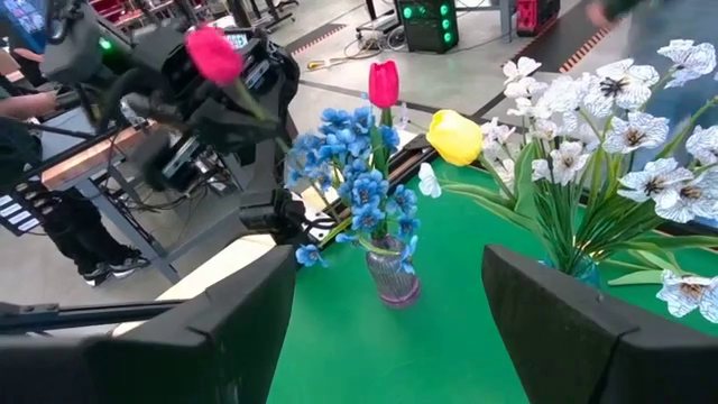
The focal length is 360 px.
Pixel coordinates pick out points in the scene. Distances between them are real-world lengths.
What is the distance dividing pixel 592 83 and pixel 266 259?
8.89 inches

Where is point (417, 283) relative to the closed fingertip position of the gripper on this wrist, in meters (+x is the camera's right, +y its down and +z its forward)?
(0.077, 0.107, 0.429)

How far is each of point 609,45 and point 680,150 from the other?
3.17 meters

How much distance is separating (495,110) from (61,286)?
9.982 ft

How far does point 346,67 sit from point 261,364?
4.09m

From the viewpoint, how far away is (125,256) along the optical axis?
2096 mm

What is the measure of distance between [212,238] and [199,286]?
1444 mm

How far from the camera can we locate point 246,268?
3.33 inches

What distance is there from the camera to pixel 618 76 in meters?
0.21

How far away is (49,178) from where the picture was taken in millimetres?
1511

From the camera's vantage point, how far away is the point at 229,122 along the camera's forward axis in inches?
13.49

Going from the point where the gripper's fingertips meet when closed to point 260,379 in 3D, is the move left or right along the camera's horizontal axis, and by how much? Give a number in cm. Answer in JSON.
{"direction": "left", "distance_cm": 3.2}

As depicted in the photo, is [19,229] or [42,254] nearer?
[19,229]

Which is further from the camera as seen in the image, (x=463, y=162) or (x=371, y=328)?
(x=371, y=328)

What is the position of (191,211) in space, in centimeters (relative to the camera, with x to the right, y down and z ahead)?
(-101.6, 7.9, 220.2)

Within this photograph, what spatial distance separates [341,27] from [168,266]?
4166 millimetres

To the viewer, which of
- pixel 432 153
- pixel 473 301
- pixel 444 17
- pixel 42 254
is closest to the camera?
pixel 473 301

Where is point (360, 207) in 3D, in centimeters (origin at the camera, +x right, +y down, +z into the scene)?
(0.2, 0.8, 35.6)

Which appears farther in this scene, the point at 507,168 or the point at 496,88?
the point at 496,88

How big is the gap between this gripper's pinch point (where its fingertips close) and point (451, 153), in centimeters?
19.4

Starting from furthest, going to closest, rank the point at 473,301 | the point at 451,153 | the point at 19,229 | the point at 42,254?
the point at 42,254, the point at 19,229, the point at 473,301, the point at 451,153

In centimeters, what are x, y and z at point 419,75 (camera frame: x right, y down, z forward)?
(54.5, -110.8, 328.1)

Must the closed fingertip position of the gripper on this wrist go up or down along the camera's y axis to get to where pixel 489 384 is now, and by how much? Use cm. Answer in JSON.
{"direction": "down", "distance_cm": 20.0}

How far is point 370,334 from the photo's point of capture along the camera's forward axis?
519 millimetres

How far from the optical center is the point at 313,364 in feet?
1.68

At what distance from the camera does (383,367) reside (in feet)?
1.57

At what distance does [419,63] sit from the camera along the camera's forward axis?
3.49m
